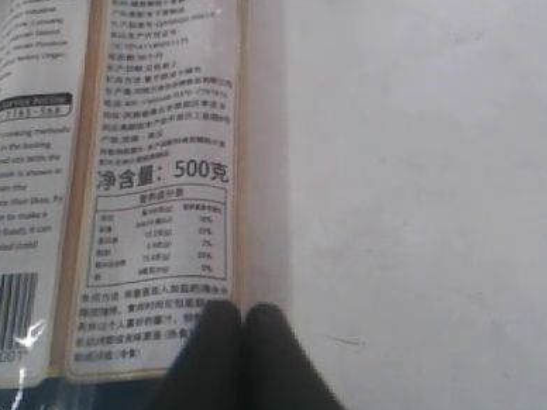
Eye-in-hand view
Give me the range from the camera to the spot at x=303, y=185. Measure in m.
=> Its depth is about 0.208 metres.
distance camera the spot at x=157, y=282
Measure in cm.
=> Roughly 18.1 centimetres from the viewpoint.
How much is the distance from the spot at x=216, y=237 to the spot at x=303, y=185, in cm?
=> I get 3.5 centimetres.
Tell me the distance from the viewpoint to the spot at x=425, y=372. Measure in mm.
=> The spot at x=425, y=372 sits about 179 millimetres away.
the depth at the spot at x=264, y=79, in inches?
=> Roughly 8.9 inches from the viewpoint.
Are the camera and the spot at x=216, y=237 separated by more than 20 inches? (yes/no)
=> no
